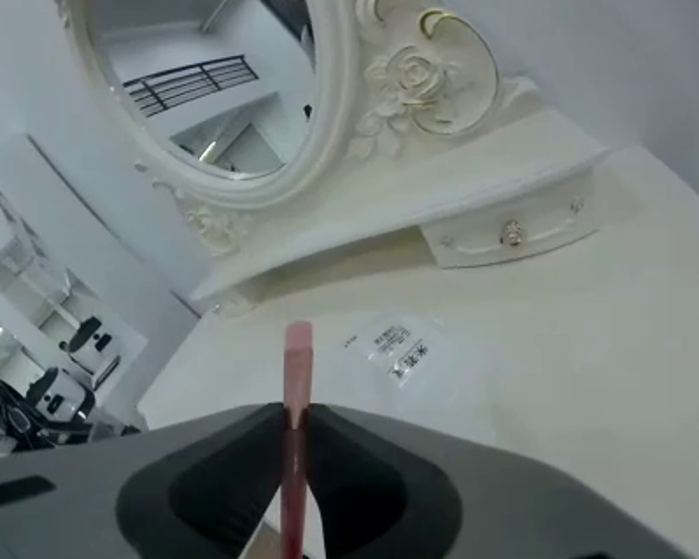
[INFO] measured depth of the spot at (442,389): 8.1 in
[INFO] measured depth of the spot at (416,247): 14.7 in
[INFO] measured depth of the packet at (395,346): 10.2 in
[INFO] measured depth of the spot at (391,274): 14.3 in
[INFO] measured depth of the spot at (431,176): 11.5 in
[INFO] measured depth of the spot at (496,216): 9.0 in
